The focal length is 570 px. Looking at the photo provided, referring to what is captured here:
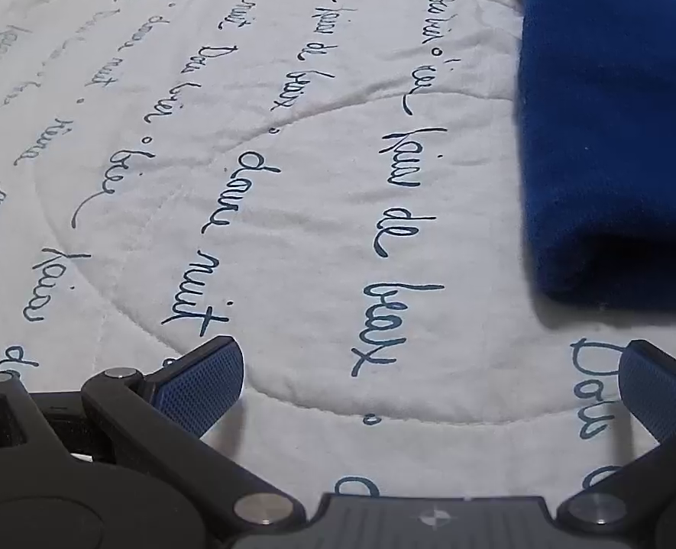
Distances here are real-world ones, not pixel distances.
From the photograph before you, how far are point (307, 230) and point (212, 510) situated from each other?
0.148 metres

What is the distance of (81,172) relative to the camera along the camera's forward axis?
0.251 metres

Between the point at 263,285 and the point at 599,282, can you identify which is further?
the point at 263,285

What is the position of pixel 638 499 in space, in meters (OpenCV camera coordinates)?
(0.035, 0.029, 0.059)

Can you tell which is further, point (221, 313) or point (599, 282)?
point (221, 313)

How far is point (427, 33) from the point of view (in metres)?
0.298

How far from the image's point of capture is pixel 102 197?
0.237 meters

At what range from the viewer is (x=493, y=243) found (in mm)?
192

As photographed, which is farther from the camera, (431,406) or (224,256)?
(224,256)

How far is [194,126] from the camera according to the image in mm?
263

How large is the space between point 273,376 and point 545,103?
5.62 inches

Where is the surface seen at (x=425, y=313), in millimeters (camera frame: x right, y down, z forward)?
(27, 12, 178)

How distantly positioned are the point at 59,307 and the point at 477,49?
23.6 cm

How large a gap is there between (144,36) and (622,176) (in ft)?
1.026

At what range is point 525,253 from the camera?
186mm

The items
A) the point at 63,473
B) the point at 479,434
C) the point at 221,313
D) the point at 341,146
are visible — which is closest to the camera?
the point at 63,473

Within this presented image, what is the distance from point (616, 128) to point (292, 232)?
125 millimetres

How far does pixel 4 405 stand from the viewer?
0.267ft

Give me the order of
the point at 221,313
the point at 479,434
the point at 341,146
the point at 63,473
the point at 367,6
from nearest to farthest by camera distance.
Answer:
the point at 63,473 < the point at 479,434 < the point at 221,313 < the point at 341,146 < the point at 367,6

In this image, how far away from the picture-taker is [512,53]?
27.0 centimetres

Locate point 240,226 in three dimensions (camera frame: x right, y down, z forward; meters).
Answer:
(-0.037, -0.018, 0.214)

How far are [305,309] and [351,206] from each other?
49mm

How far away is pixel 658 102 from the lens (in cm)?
18.9
